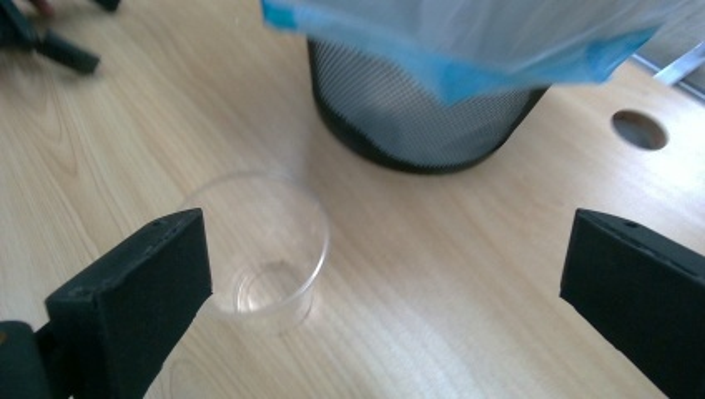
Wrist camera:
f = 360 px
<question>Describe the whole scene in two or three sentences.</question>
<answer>A light wood-grain tabletop holds a clear, empty plastic cup and a black mesh bin with a translucent liner and something blue around its top. Two black gripper fingers reach in from the left and right edges. A round hole is visible in the table surface, and some dark objects sit in the upper left corner.</answer>
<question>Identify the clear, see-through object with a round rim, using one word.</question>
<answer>Cup</answer>
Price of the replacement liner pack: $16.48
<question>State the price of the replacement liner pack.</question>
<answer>$16.48</answer>
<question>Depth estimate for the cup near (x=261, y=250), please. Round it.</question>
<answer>25 cm</answer>
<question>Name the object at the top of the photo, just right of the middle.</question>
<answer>It is a mesh bin with a plastic bag over its top.</answer>
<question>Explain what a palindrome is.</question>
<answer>A palindrome is a word or phrase that reads the same forwards and backwards, such as "level".</answer>
